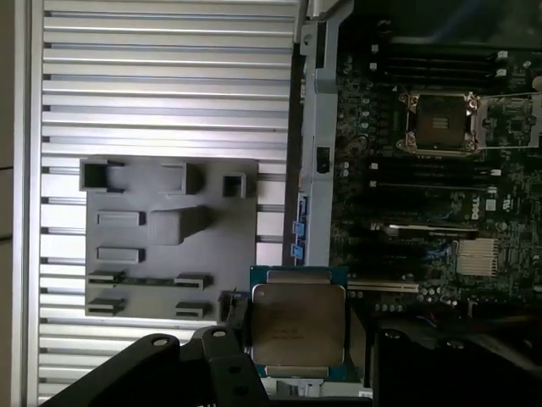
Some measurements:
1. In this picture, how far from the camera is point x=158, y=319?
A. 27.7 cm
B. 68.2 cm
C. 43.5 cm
C.
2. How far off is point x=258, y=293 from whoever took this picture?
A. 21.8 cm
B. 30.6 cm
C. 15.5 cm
C.
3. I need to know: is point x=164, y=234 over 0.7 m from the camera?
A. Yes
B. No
B.
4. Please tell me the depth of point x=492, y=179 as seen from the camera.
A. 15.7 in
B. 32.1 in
A.
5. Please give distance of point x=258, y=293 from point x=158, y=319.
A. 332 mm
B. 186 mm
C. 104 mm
A.
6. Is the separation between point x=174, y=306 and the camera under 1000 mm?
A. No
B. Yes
B.
